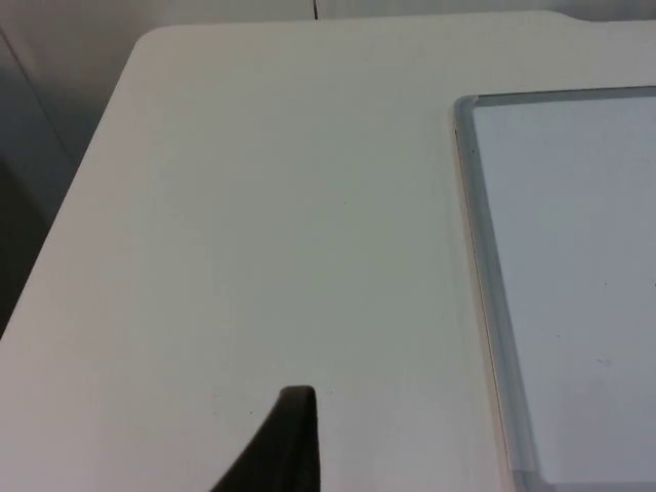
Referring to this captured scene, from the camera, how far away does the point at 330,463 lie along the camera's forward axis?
0.388 m

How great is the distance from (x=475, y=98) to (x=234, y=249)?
283 mm

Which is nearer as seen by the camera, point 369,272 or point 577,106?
point 369,272

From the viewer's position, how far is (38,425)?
419mm

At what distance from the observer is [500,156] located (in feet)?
1.835

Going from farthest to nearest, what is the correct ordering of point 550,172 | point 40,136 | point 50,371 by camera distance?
point 40,136, point 550,172, point 50,371

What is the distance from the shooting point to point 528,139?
571mm

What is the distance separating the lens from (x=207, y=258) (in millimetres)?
506

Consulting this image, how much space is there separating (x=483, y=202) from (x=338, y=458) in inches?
9.79

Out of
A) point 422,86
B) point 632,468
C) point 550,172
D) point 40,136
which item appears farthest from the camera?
point 40,136

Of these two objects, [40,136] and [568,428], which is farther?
[40,136]

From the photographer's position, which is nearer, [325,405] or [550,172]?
[325,405]

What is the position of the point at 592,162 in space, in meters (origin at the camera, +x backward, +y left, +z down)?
(-0.545, -0.224, -0.081)

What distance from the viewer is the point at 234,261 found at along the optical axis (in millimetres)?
502

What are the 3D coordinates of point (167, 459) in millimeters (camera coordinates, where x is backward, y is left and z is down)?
(-398, 103, 127)

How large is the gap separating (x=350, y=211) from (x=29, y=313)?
0.861 ft

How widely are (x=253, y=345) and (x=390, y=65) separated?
0.363m

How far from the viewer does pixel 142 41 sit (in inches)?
28.85

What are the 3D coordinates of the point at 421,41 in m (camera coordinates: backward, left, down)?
(-0.690, -0.098, -0.235)

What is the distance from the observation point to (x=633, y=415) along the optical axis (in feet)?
1.297

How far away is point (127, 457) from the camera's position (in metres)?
0.400

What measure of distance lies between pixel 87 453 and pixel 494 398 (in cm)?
26.3

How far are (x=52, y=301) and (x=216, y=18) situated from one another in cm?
41.9
